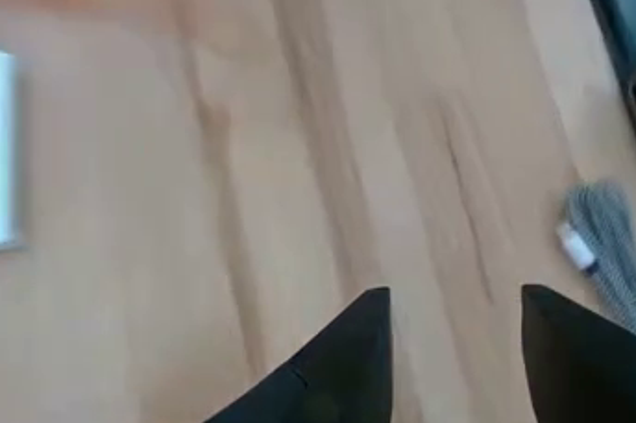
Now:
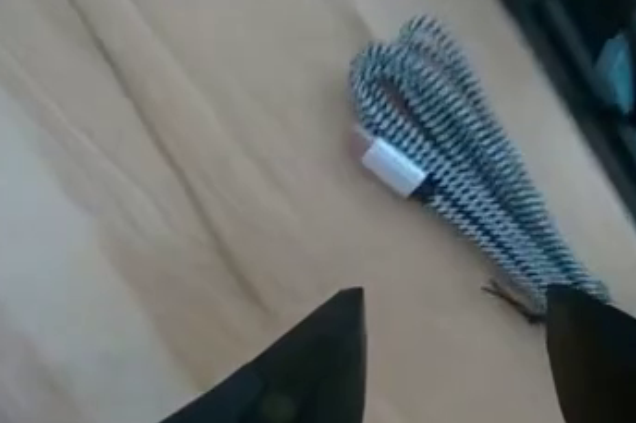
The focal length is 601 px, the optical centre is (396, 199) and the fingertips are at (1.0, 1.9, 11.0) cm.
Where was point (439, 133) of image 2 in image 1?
[606, 241]
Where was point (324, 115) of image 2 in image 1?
[547, 214]
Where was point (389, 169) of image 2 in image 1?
[576, 252]
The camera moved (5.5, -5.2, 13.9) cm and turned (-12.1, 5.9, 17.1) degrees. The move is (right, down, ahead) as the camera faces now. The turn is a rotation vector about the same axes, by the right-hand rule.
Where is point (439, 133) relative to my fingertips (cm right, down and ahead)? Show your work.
Match in image 1: (606, 241)
Lens distortion: small
With the camera's turn undone = (606, 241) rotated by (12.1, -5.9, -17.1) degrees = (527, 62)
Parallax in x = 527 − 439 = 88 px
Pixels from centre = 527 − 396 = 131 px
Depth = (focal length × move right − pixels from centre × move ahead) ÷ parallax = (601 × 5.5 − 131 × 13.9) ÷ 88 = (3305.5 − 1820.9) ÷ 88 = 1484.6 ÷ 88 = 16.9 cm
Right of the camera = (x − centre x) × depth ÷ focal length = (439 − 396) × 16.9 ÷ 601 = 1.2 cm
Down from the camera = (y − centre y) × depth ÷ focal length = (133 − 199) × 16.9 ÷ 601 = -1.9 cm
From the fingertips = (right, down, depth) − fingertips = (1.2, -1.9, 16.9) − (1.0, 1.9, 11.0) = (0.2, -3.8, 5.9) cm
If I closed now, would that point be between the fingertips? no
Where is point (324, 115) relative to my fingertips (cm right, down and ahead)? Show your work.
Match in image 1: (547, 214)
Lens distortion: small
With the camera's turn undone = (547, 214) rotated by (12.1, -5.9, -17.1) degrees = (465, 52)
Parallax in x = 465 − 324 = 141 px
Pixels from centre = 465 − 396 = 69 px
Depth = (focal length × move right − pixels from centre × move ahead) ÷ parallax = (601 × 5.5 − 69 × 13.9) ÷ 141 = (3305.5 − 959.1) ÷ 141 = 2346.4 ÷ 141 = 16.6 cm
Right of the camera = (x − centre x) × depth ÷ focal length = (324 − 396) × 16.6 ÷ 601 = -2.0 cm
Down from the camera = (y − centre y) × depth ÷ focal length = (115 − 199) × 16.6 ÷ 601 = -2.3 cm
From the fingertips = (right, down, depth) − fingertips = (-2.0, -2.3, 16.6) − (1.0, 1.9, 11.0) = (-3.0, -4.2, 5.6) cm
If I closed now, would that point be between the fingertips? no
